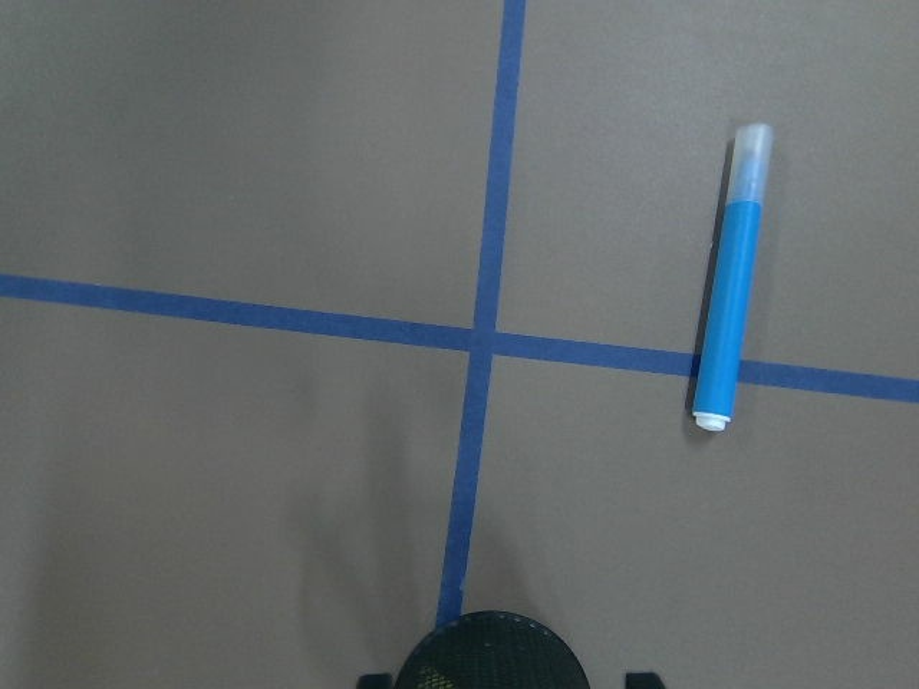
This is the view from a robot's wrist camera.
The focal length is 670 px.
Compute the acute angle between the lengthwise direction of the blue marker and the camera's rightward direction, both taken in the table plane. 79°
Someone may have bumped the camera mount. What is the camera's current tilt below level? 83°
